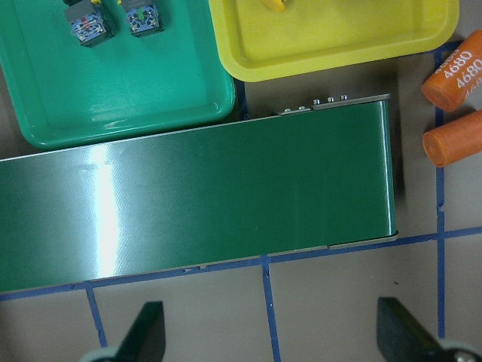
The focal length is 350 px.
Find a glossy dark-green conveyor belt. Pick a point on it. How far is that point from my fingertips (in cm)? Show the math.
Where the fingertips would meet: at (268, 307), depth ≈ 16.0 cm
Glossy dark-green conveyor belt: at (279, 184), depth ≈ 37.6 cm
Ahead = object depth - fingertip depth = 37.6 - 16.0 = 21.6 cm
Right of the fingertips ≈ 2.7 cm
Down from the fingertips ≈ -5.4 cm
Straight-line distance = √(ahead² + right² + down²) = √(21.6² + 2.7² + (-5.4)²) = 22.4 cm
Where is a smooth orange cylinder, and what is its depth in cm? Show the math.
Pixel: (454, 141)
Edges: (450, 123), (464, 158)
Size in the image = √((464 - 450)² + (158 - 123)²) = 38 px
Real size ≈ 4.4 cm
Distance = focal length × real size / size in the image = 350 × 4.4 / 38 = 40.5 cm
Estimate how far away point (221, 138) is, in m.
0.364
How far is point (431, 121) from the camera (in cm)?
43.4
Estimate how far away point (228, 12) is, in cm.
38.2
